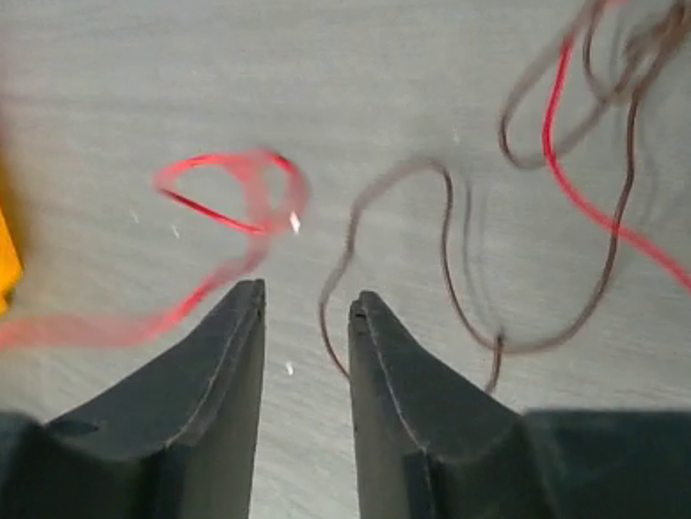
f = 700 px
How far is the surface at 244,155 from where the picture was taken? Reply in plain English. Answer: In this image, the depth of the surface at 244,155 is roughly 0.307m.
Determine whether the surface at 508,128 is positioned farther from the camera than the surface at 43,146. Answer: no
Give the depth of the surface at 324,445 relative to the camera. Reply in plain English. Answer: From the look of it, the surface at 324,445 is 0.290m from the camera.
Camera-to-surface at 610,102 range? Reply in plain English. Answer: The distance between the lens and the surface at 610,102 is 0.208m.
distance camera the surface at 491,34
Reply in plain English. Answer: Along the camera's viewing axis, the surface at 491,34 is 0.230m out.
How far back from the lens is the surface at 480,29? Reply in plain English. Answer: From the look of it, the surface at 480,29 is 0.232m from the camera.
